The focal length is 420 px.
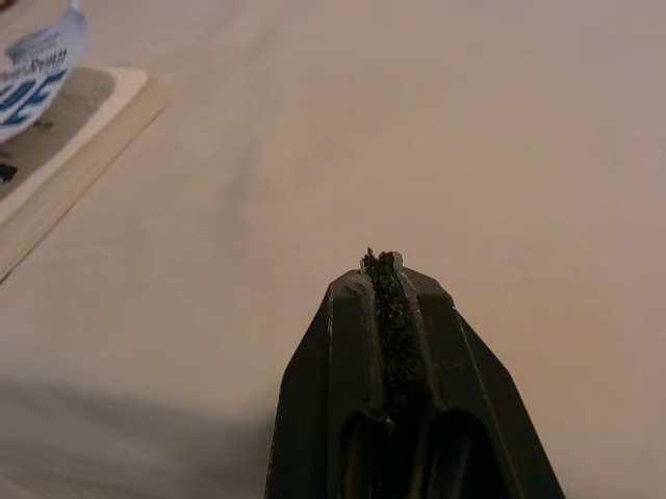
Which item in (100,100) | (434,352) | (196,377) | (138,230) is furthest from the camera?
(100,100)

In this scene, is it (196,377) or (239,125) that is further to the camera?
(239,125)

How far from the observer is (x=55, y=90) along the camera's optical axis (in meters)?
0.202

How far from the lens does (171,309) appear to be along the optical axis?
0.479ft

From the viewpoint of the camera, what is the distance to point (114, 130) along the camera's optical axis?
0.219 m

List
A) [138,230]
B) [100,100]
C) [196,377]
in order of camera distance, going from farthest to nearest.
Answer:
[100,100], [138,230], [196,377]

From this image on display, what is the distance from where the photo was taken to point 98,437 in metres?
0.144

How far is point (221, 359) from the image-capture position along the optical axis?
0.132 m

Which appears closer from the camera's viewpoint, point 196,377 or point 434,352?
point 434,352

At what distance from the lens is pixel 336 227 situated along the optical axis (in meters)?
0.155

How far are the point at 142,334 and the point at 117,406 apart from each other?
0.024 metres

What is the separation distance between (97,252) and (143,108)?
0.307 ft

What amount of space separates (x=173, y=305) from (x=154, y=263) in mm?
24

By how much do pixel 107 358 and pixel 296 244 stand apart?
0.074m

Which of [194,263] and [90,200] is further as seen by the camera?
[90,200]

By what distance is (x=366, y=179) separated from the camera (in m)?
0.168

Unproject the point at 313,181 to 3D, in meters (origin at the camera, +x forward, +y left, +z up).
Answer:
(0.173, 0.007, 0.027)

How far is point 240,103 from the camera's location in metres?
0.217

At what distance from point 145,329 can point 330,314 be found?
95mm

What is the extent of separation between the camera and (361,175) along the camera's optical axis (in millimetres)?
170

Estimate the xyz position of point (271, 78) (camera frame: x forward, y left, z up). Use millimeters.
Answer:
(227, 33, 91)

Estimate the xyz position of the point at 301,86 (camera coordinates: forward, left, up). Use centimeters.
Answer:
(21.8, 1.6, 8.3)

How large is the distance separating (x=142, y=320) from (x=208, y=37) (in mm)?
205
